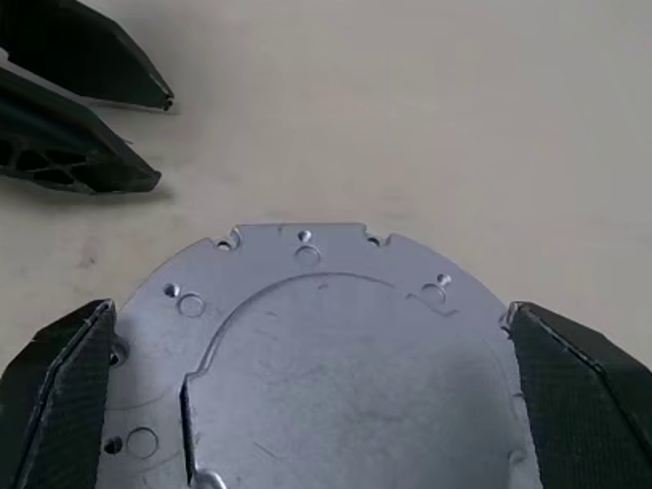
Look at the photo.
**Question:** Taking depth into account, what's the distance between the spot at pixel 524,308 and the spot at pixel 404,233? A rough figure will do.
**Answer:** Approx. 8cm.

**Question:** Find the depth of the spot at pixel 524,308. A rough figure will do.
**Answer:** Approx. 11cm.

**Question:** The spot at pixel 32,289 further away than the spot at pixel 60,478?
**Answer:** Yes.

